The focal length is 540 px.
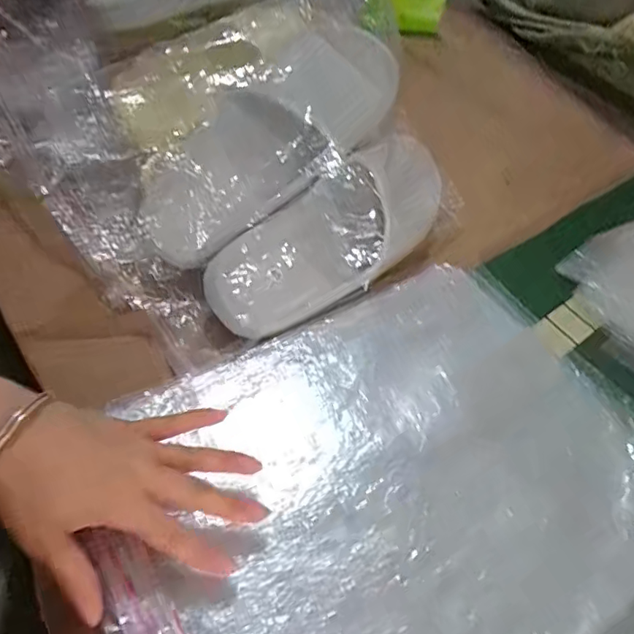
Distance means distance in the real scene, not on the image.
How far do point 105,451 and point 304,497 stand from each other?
0.432ft

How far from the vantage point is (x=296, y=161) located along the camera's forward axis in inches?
18.16

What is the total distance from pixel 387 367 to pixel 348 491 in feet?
0.371

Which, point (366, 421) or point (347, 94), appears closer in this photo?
point (366, 421)

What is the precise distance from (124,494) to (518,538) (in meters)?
0.267

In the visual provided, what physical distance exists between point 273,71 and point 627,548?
0.445 m

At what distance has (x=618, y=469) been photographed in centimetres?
41.2

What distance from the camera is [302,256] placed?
47.8cm

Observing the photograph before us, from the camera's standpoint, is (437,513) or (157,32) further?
(157,32)

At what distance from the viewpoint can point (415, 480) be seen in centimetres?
38.5

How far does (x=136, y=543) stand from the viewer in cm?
30.9

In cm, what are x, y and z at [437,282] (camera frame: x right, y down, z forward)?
(11.6, -3.3, 51.6)

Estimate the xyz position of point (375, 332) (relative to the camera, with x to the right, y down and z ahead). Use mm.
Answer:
(51, 14, 468)

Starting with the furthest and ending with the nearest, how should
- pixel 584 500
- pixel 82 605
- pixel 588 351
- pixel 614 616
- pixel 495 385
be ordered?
pixel 588 351 → pixel 495 385 → pixel 584 500 → pixel 614 616 → pixel 82 605

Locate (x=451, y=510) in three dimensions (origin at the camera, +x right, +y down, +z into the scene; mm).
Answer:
(95, 136, 377)

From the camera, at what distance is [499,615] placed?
34.2 cm

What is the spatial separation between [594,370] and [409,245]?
0.682 ft

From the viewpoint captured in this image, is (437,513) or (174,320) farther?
(174,320)

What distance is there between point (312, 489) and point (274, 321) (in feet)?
0.487

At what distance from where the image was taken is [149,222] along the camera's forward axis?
0.431 metres

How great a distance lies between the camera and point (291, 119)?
45.9cm

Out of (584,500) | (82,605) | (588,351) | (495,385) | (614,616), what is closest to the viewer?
(82,605)

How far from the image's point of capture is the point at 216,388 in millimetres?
416
